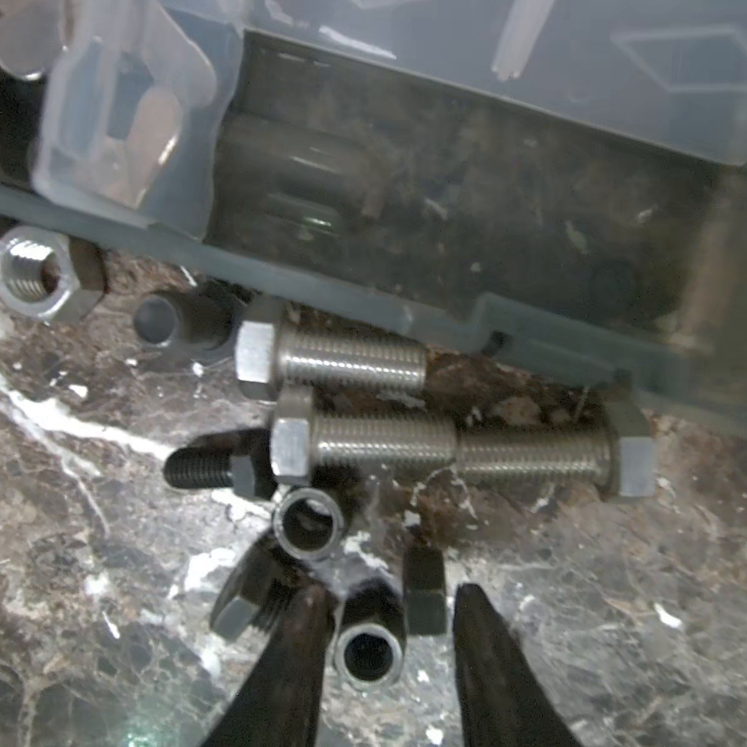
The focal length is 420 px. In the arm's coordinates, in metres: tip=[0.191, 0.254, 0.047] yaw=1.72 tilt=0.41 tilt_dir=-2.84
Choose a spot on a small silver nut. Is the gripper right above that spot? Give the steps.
Small silver nut: pixel (48, 273)
Where the gripper would land: (394, 532)
Offset right in the image ≈ -0.106 m
Offset up in the image ≈ 0.077 m
Image right, in the arm's axes = (cos(yaw), sin(yaw)) = (cos(1.72), sin(1.72)) = (-0.149, 0.989)
Image up, in the arm's axes = (-sin(yaw), cos(yaw)) = (-0.989, -0.149)
Move = offset right × image right + offset up × image up = -0.106 × (-0.149, 0.989) + 0.077 × (-0.989, -0.149) = (-0.060, -0.116) m
New position = tip + move = (0.191, 0.254) + (-0.060, -0.116) = (0.131, 0.138) m
Length of the move = √((-0.060)² + (-0.116)²) = 0.131 m
Lined up (within 0.02 m)? 0.131 ≥ 0.02, so no
